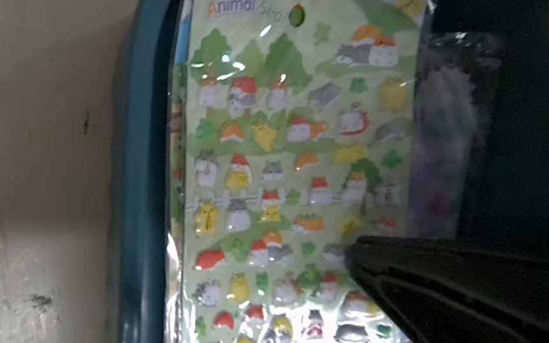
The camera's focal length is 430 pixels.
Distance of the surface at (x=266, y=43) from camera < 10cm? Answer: No.
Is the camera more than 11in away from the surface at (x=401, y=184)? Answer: No.
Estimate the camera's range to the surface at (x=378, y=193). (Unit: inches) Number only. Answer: 7.5
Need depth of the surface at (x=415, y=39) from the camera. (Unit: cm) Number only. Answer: 18.8
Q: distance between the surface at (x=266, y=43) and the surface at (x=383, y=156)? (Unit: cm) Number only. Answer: 6.5
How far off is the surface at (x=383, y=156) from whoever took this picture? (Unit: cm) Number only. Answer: 18.9
